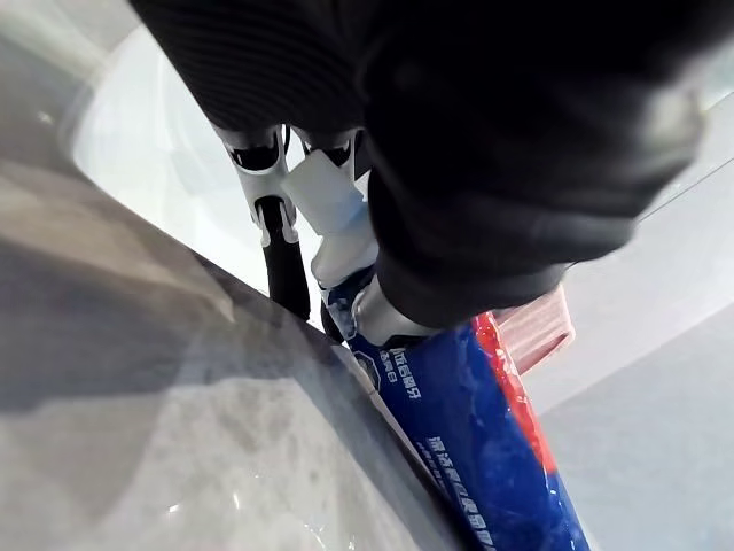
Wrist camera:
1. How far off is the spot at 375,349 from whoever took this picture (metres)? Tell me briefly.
It's roughly 0.106 m from the lens.
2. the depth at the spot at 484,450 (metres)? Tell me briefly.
Depth: 0.099 m.
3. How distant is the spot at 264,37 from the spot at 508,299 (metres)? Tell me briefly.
That's roughly 0.066 m.
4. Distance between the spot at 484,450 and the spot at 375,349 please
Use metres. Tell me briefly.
About 0.042 m.
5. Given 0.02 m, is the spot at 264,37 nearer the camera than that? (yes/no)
no
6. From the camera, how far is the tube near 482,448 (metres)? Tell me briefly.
It's 0.099 m away.
